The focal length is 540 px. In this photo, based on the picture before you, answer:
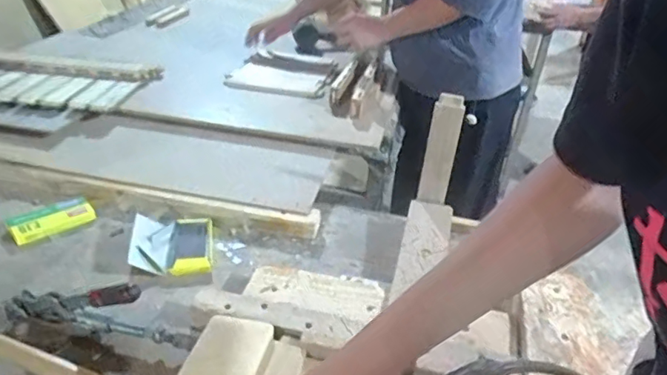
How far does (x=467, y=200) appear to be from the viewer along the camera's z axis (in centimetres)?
132.6

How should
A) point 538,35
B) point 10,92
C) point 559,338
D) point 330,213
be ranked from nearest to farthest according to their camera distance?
point 559,338, point 330,213, point 10,92, point 538,35

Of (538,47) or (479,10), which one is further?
(538,47)

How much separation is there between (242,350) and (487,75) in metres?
0.850

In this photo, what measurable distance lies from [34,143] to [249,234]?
1.547ft

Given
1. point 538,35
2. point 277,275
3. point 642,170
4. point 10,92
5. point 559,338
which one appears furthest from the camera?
point 538,35

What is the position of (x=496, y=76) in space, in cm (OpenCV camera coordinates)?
(36.6, -24.8, 121.2)

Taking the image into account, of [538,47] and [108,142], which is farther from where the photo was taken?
[538,47]

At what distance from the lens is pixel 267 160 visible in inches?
41.47

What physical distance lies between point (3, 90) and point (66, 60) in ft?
0.641

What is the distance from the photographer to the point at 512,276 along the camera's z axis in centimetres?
39.6

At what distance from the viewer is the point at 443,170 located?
89.2 cm

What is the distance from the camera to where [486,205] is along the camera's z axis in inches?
53.82

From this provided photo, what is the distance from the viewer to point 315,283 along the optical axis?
2.500 ft

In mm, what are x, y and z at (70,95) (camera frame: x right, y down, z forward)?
(-547, -192, 1124)

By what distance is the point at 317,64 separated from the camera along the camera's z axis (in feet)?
4.753

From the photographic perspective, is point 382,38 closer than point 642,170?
No

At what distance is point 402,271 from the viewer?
2.591 ft

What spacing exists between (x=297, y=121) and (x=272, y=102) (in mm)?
96

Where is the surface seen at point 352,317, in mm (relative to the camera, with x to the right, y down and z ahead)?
(24, 169, 701)

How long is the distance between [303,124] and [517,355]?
25.46 inches

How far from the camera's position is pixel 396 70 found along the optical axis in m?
1.401

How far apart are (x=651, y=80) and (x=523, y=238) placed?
159mm
